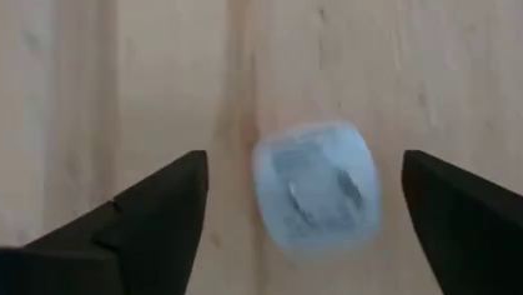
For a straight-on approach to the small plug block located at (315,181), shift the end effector 0.002 m to the right and 0.001 m down.
